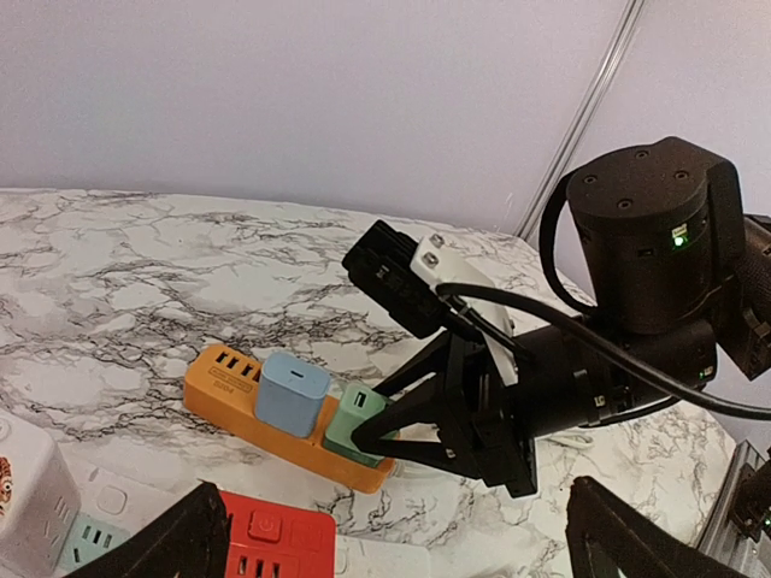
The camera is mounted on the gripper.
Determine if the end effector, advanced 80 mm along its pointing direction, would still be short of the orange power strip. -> yes
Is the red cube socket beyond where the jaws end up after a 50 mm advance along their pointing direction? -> no
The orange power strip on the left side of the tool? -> yes
